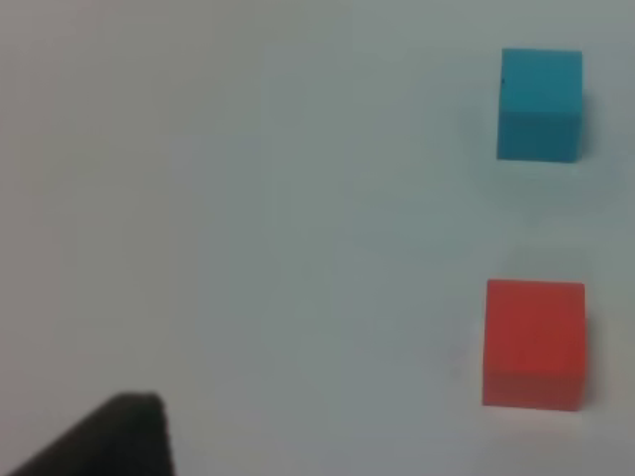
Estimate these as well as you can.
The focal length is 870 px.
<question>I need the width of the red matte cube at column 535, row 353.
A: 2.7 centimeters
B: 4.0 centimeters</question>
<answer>B</answer>
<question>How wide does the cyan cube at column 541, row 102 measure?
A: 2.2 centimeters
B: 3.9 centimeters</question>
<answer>B</answer>
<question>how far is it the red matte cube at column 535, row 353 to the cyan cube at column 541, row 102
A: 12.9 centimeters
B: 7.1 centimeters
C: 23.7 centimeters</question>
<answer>A</answer>
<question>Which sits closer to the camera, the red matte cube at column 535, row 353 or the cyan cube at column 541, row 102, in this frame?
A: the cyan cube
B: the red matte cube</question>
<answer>B</answer>
